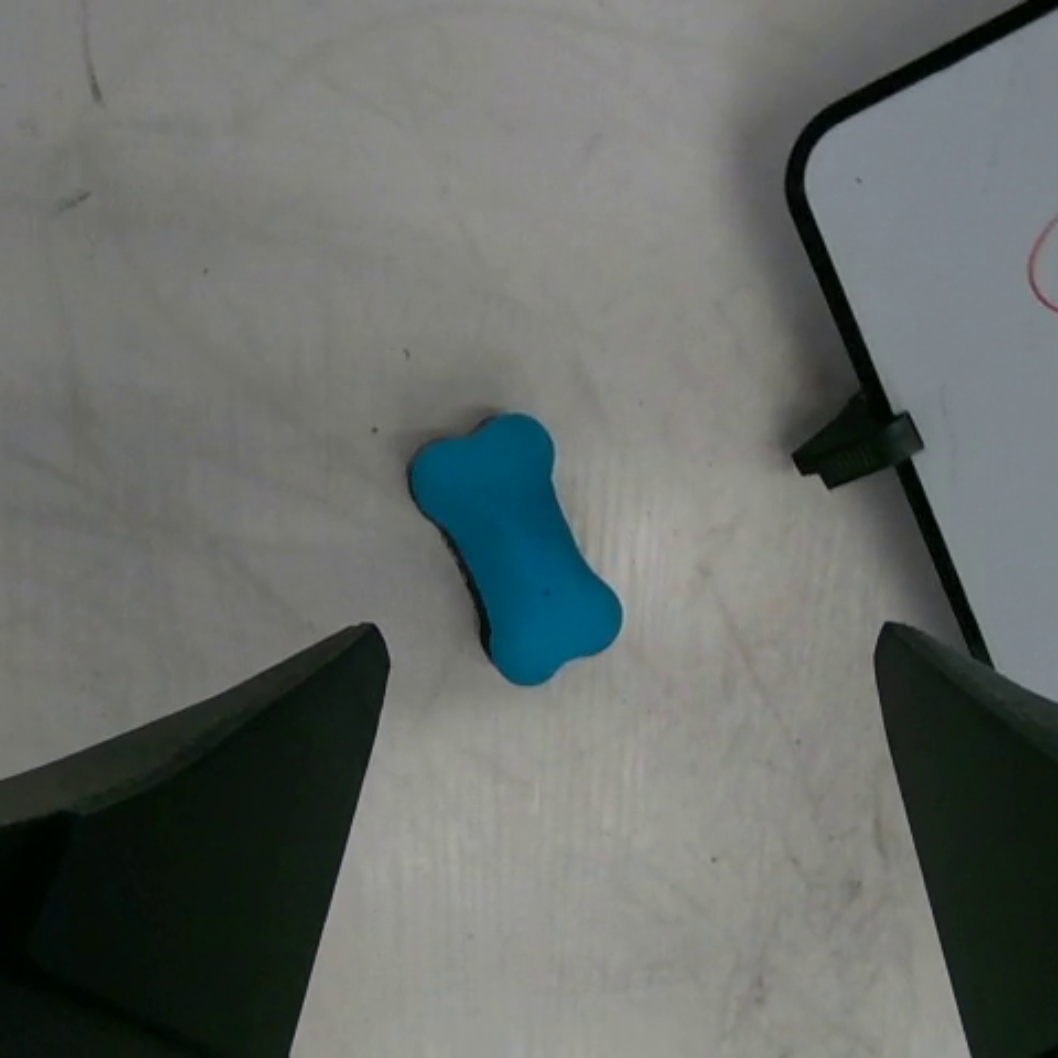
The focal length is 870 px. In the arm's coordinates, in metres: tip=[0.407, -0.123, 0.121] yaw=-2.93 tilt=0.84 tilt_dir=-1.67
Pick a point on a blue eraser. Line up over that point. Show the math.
Blue eraser: at (483, 483)
Where the gripper would land: (522, 575)
Offset right in the image ≈ -0.010 m
Offset up in the image ≈ 0.025 m
Image right, in the arm's axes = (cos(yaw), sin(yaw)) = (cos(-2.93), sin(-2.93)) = (-0.978, -0.210)
Image up, in the arm's axes = (-sin(yaw), cos(yaw)) = (0.210, -0.978)
Move = offset right * image right + offset up * image up = -0.010 * (-0.978, -0.210) + 0.025 * (0.210, -0.978) = (0.015, -0.022) m
New position = tip + move = (0.407, -0.123) + (0.015, -0.022) = (0.422, -0.145) m
Length of the move = sqrt(0.015^2 + (-0.022)^2) = 0.027 m
Lined up to begin with (within 0.02 m)? 0.027 >= 0.02, so no
